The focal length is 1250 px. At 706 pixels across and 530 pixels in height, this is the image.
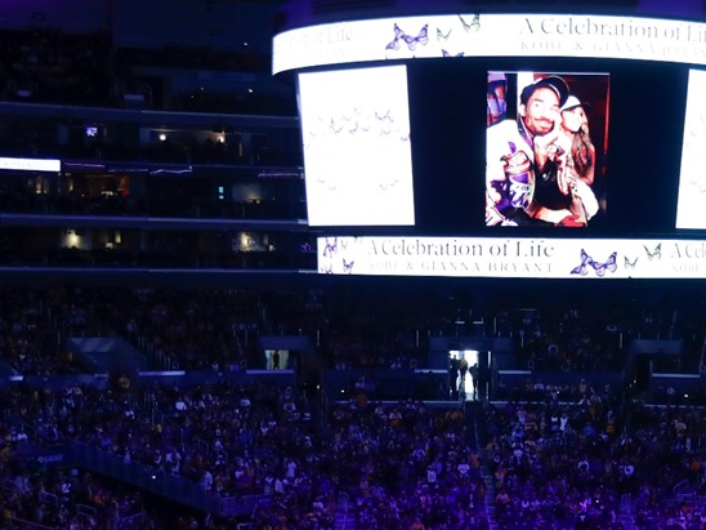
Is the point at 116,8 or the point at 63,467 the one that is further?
the point at 116,8

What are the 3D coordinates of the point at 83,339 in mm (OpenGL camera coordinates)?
(-7815, -2188, -37412)

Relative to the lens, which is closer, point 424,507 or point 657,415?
point 424,507

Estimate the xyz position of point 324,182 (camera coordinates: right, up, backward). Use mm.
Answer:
(-672, 1961, -30062)

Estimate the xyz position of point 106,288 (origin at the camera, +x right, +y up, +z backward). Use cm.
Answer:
(-787, -76, -4118)

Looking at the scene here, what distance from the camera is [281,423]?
107ft

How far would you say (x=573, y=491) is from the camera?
28.4m

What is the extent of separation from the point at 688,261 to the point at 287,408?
458 inches

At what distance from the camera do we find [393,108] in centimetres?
2866

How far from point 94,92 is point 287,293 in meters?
9.39

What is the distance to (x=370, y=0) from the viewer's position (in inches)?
1112

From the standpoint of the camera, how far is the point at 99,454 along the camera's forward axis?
29.7 m

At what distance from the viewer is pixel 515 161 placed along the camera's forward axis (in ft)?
91.5

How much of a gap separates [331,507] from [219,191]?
20.7m

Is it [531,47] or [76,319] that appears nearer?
[531,47]

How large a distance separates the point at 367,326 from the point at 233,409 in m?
7.99

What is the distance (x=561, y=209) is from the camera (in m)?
28.0

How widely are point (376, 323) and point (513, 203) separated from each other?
43.3 ft

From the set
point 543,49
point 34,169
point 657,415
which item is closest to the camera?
point 543,49

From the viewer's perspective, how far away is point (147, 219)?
136ft

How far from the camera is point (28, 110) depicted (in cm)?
4145

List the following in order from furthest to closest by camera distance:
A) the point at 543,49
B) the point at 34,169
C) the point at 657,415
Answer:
1. the point at 34,169
2. the point at 657,415
3. the point at 543,49

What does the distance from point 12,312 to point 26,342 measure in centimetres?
198
